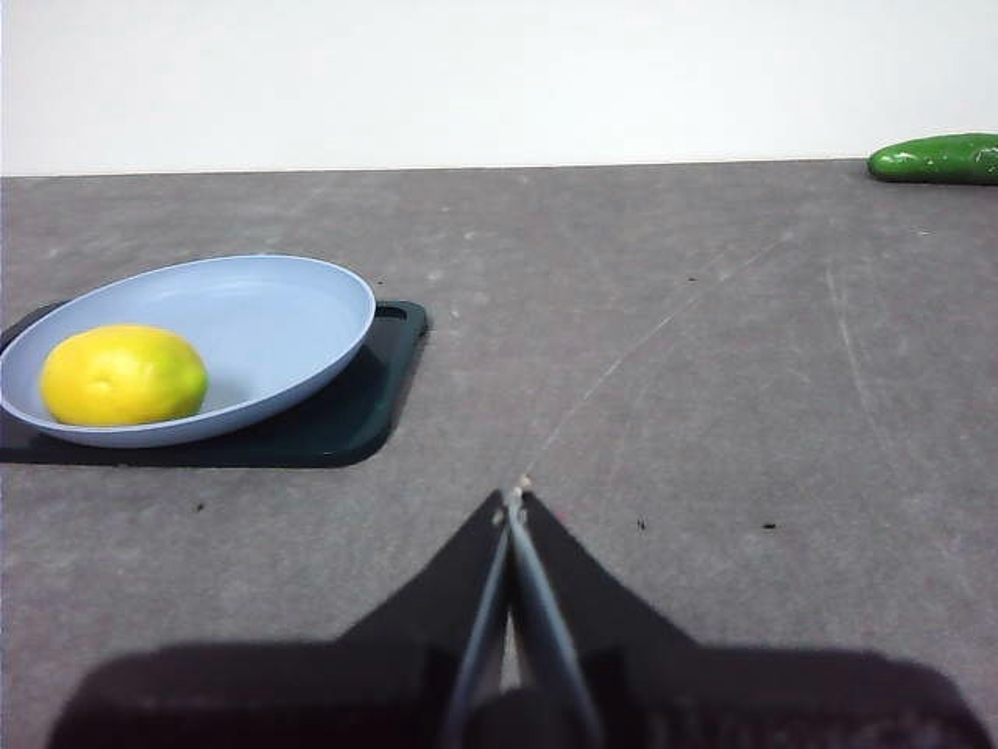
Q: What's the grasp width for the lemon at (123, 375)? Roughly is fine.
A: 5 centimeters wide.
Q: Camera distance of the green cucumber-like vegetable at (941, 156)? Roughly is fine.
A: The depth is 64 centimeters.
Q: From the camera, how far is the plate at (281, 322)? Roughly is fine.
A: The depth is 44 centimeters.
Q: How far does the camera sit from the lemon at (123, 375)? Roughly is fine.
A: Roughly 32 centimeters.
